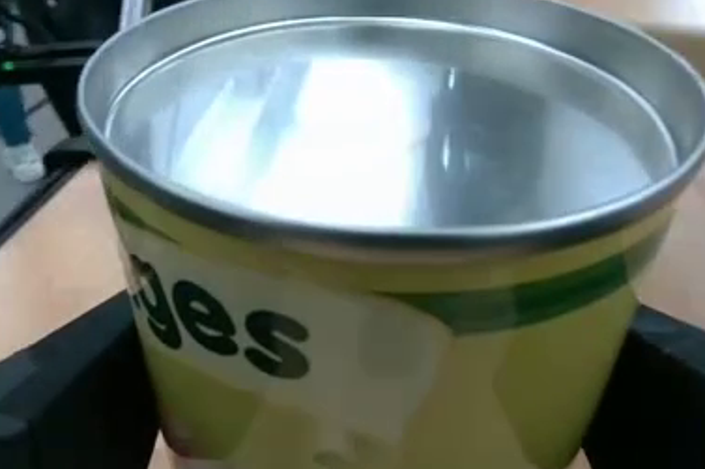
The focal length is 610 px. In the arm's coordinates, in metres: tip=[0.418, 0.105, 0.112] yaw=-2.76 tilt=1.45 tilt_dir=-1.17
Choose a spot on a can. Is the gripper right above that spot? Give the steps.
Can: pixel (485, 114)
Where the gripper would land: (366, 293)
Gap right in the picture ≈ 0.019 m
Gap up in the picture ≈ -0.007 m (measured in the arm's xy plane; from this camera angle, the point appears above the landing spot)
Picture right, in the arm's axes = (cos(yaw), sin(yaw)) = (cos(-2.76), sin(-2.76)) = (-0.928, -0.372)
Picture up, in the arm's axes = (-sin(yaw), cos(yaw)) = (0.372, -0.928)
Move = gap right × picture right + gap up × picture up = 0.019 × (-0.928, -0.372) + (-0.007) × (0.372, -0.928) = (-0.020, -0.001) m
Target = tip + move = (0.418, 0.105) + (-0.020, -0.001) = (0.398, 0.104) m
Length of the move = √((-0.020)² + (-0.001)²) = 0.02002 m
Lined up (within 0.02 m)? 0.02002 ≥ 0.02, so no
